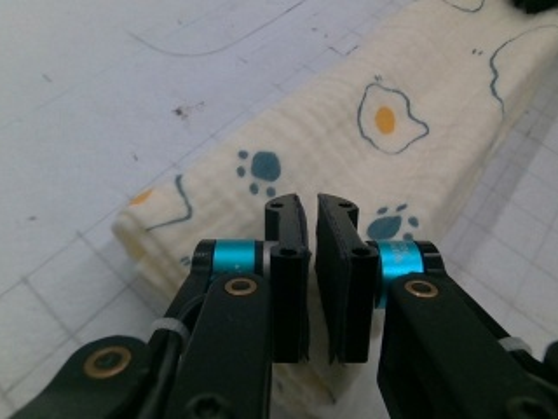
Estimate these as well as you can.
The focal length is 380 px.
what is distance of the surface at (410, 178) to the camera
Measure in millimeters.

128 mm

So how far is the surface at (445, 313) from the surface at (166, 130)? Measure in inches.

4.7 in

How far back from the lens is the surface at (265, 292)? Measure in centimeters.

6.9 cm

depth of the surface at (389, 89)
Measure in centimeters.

15.0 cm

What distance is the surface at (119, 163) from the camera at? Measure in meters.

0.136 m

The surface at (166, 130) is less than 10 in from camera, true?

yes

